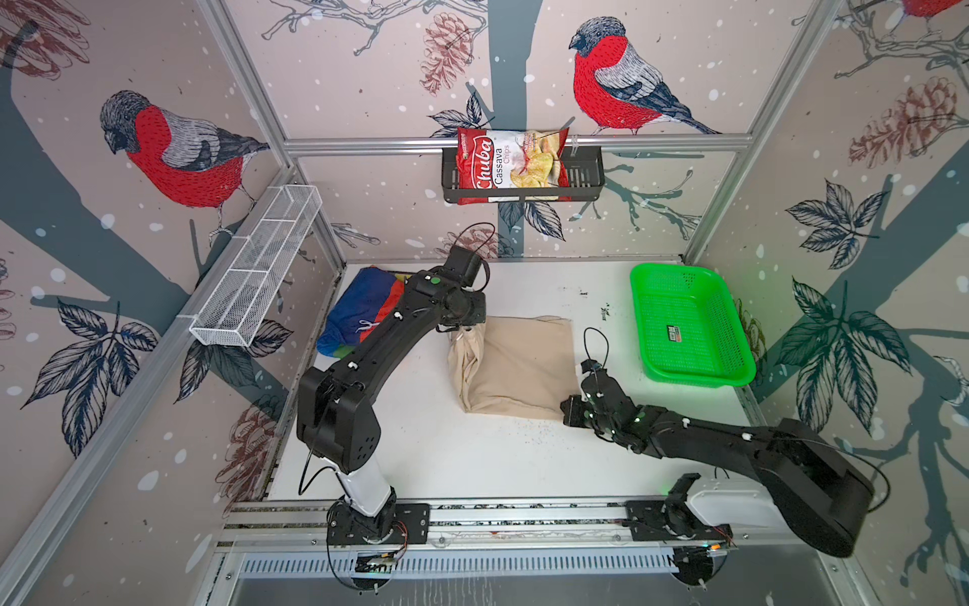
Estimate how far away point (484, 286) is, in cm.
71.6
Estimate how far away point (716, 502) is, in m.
0.580
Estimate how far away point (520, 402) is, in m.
0.892
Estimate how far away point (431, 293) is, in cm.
58.5
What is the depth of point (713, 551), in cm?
70.4
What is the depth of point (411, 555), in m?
0.714
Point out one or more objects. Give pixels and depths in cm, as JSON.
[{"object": "white wire mesh shelf", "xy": [283, 215], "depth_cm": 92.2}, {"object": "red cassava chips bag", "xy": [540, 167], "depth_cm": 90.9}, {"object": "black wire basket", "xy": [587, 183], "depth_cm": 97.2}]
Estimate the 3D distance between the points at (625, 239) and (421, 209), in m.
0.686
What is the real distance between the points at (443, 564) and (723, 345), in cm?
85.1
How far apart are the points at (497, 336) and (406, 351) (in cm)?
48.1
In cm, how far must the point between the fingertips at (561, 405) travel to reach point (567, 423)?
11.0
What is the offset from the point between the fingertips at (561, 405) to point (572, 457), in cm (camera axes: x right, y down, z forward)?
1.6, 10.4, -4.8
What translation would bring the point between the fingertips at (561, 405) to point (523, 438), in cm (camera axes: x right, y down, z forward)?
-9.6, 7.1, -2.3
